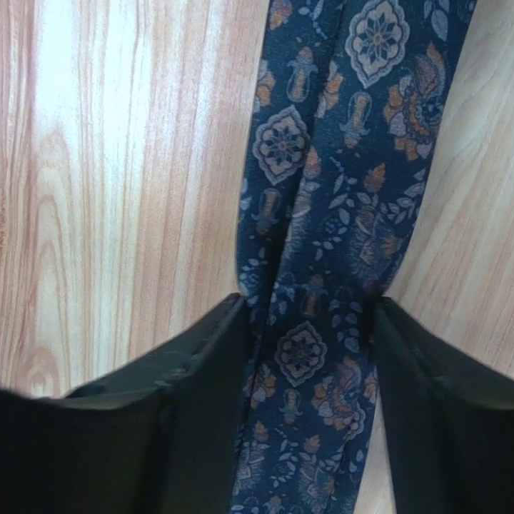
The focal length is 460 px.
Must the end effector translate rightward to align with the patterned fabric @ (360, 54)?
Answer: yep
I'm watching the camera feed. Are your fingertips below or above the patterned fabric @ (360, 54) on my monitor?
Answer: below
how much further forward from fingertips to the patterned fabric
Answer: 0.031 metres
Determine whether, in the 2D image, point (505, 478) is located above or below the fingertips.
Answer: below
